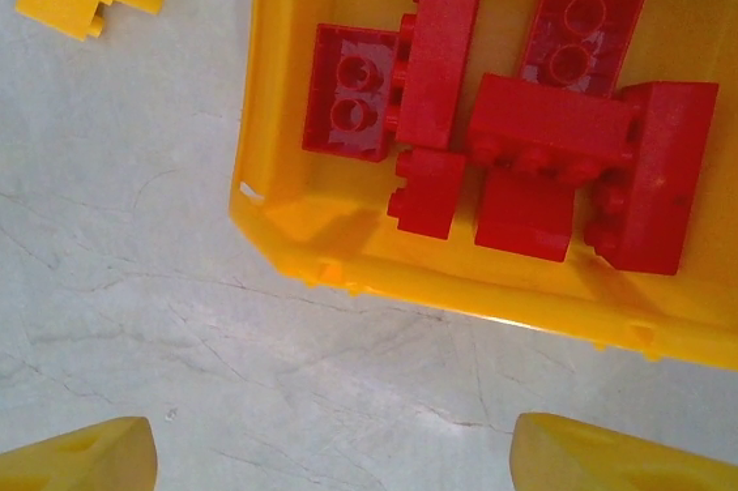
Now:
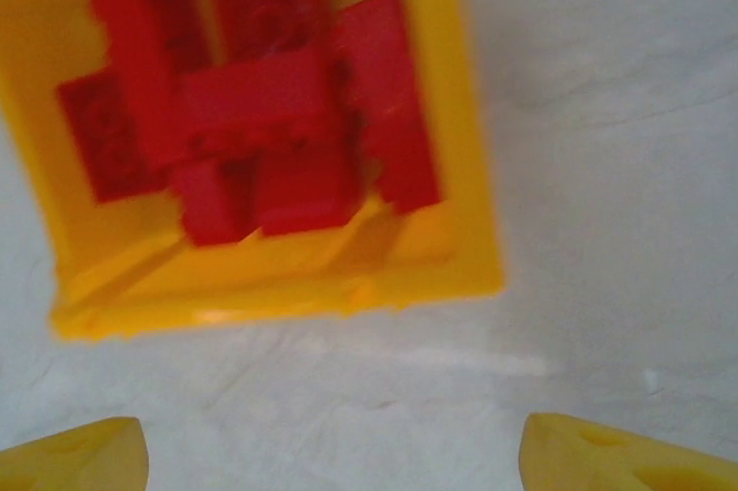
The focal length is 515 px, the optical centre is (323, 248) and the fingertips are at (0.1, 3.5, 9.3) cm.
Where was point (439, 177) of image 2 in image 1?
[682, 257]
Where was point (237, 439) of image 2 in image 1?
[298, 412]
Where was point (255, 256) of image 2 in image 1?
[468, 259]
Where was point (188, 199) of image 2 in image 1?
[415, 183]
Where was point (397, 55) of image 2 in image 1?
[692, 141]
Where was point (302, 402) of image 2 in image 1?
[386, 398]
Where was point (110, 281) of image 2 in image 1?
[320, 231]
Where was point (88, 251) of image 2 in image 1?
[278, 189]
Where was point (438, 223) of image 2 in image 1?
[681, 294]
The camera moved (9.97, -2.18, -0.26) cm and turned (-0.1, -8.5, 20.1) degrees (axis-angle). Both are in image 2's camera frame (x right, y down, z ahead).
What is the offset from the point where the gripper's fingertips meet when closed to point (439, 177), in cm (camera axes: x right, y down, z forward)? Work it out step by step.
In image 1: (682, 257)
Lens distortion: small
With the camera's turn undone = (682, 257) rotated by (0.1, 8.5, -20.1) degrees = (786, 103)
Shift in x = 786 - 439 = 347 px
Pixels from centre = 786 - 323 = 463 px
Depth = (focal length × move right - pixels from centre × move ahead) / shift = (515 × 9.97 - 463 × (-0.26)) / 347 = (5134.55 - (-120.38)) / 347 = 5254.93 / 347 = 15.1 cm
Right of the camera = (x - centre x) × depth / focal length = (439 - 323) × 15.1 / 515 = 3.4 cm
Down from the camera = (y - centre y) × depth / focal length = (177 - 248) × 15.1 / 515 = -2.1 cm
Offset = (right, down, depth) - fingertips = (3.4, -2.1, 15.1) - (0.1, 3.5, 9.3) = (3.3, -5.6, 5.8) cm
Between the fingers? no
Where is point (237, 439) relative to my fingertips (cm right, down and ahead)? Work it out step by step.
In image 1: (298, 412)
Lens distortion: small
With the camera's turn undone = (298, 412) rotated by (0.1, 8.5, -20.1) degrees = (432, 398)
Shift in x = 432 - 237 = 195 px
Pixels from centre = 432 - 323 = 109 px
Depth = (focal length × move right - pixels from centre × move ahead) / shift = (515 × 9.97 - 109 × (-0.26)) / 195 = (5134.55 - (-28.34)) / 195 = 5162.89 / 195 = 26.5 cm
Right of the camera = (x - centre x) × depth / focal length = (237 - 323) × 26.5 / 515 = -4.4 cm
Down from the camera = (y - centre y) × depth / focal length = (439 - 248) × 26.5 / 515 = 9.8 cm
Offset = (right, down, depth) - fingertips = (-4.4, 9.8, 26.5) - (0.1, 3.5, 9.3) = (-4.5, 6.3, 17.2) cm
Between the fingers? no
